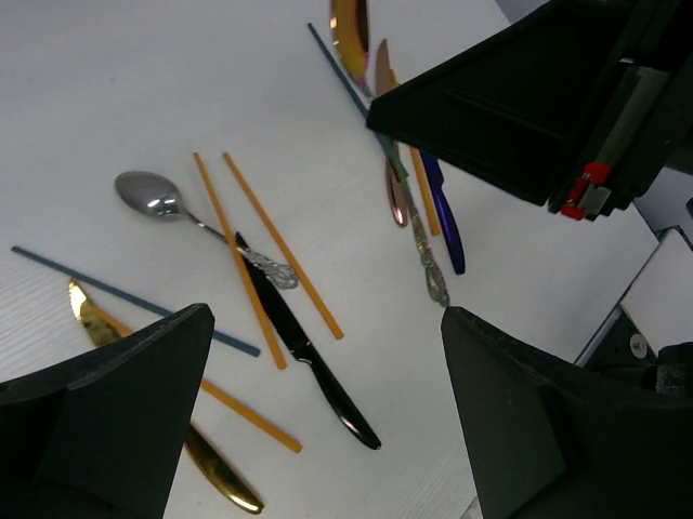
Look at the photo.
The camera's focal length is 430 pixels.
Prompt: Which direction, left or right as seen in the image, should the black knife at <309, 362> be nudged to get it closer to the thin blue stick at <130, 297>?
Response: left

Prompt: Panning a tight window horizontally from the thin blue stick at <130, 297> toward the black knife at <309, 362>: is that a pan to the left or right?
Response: right

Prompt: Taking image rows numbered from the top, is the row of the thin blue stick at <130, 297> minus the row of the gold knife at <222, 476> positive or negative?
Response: negative

